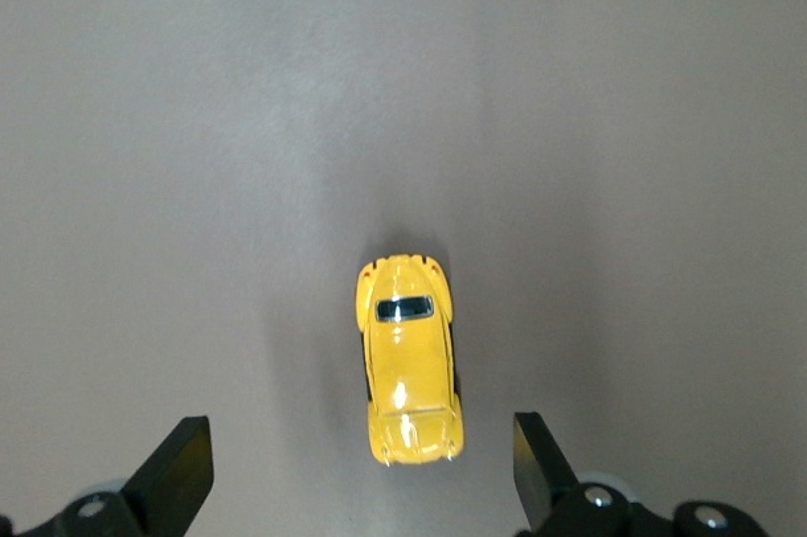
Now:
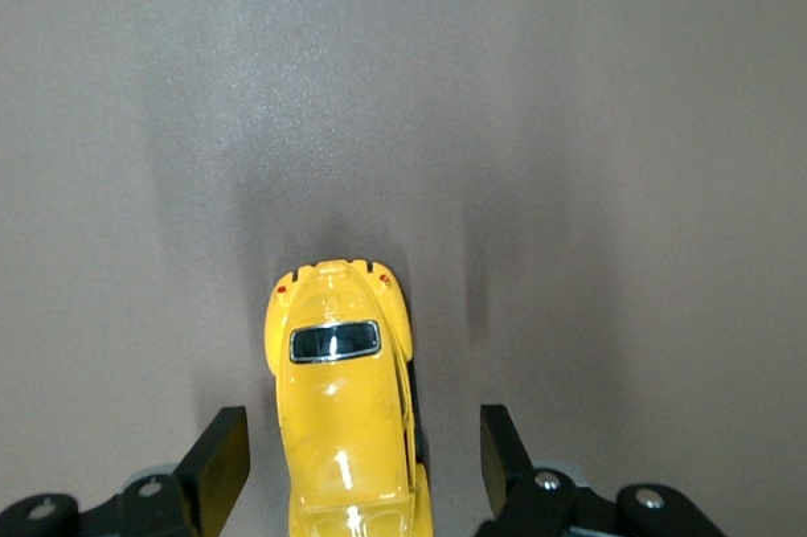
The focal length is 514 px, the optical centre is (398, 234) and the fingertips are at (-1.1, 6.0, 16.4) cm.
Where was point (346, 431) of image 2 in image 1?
[408, 367]
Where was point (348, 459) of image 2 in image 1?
[409, 385]
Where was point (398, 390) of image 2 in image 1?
[444, 342]
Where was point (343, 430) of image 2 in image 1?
[406, 366]
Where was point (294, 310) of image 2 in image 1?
[376, 288]
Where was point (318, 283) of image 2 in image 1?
[390, 271]
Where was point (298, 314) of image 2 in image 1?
[379, 291]
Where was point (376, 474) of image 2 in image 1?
[427, 396]
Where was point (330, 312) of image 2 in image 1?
[399, 290]
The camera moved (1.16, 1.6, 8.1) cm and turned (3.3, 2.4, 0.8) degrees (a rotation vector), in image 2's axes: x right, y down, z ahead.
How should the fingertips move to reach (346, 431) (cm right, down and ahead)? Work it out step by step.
Match in image 1: (408, 367)
Lens distortion: small
Without the rotation = (408, 367) rotated by (-3.3, -2.4, -0.8) degrees = (389, 399)
Parallax in x = 389 - 346 = 43 px
Pixels from centre = 389 - 398 = -9 px
Depth = (focal length * move right - pixels from centre * move ahead) / parallax = (514 * 1.16 - (-9) * 8.1) / 43 = (596.24 - (-72.9)) / 43 = 669.14 / 43 = 15.6 cm
Right of the camera = (x - centre x) * depth / focal length = (346 - 398) * 15.6 / 514 = -1.6 cm
Down from the camera = (y - centre y) * depth / focal length = (431 - 234) * 15.6 / 514 = 6.0 cm
Offset = (right, down, depth) - fingertips = (-1.6, 6.0, 15.6) - (-1.1, 6.0, 16.4) = (-0.5, 0.0, -0.8) cm
Between the fingers? yes
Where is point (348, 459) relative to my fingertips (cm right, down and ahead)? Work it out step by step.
Match in image 1: (409, 385)
Lens distortion: small
Without the rotation = (409, 385) rotated by (-3.3, -2.4, -0.8) degrees = (390, 418)
Parallax in x = 390 - 348 = 42 px
Pixels from centre = 390 - 398 = -8 px
Depth = (focal length * move right - pixels from centre * move ahead) / parallax = (514 * 1.16 - (-8) * 8.1) / 42 = (596.24 - (-64.8)) / 42 = 661.04 / 42 = 15.7 cm
Right of the camera = (x - centre x) * depth / focal length = (348 - 398) * 15.7 / 514 = -1.5 cm
Down from the camera = (y - centre y) * depth / focal length = (459 - 234) * 15.7 / 514 = 6.9 cm
Offset = (right, down, depth) - fingertips = (-1.5, 6.9, 15.7) - (-1.1, 6.0, 16.4) = (-0.4, 0.9, -0.7) cm
Between the fingers? yes
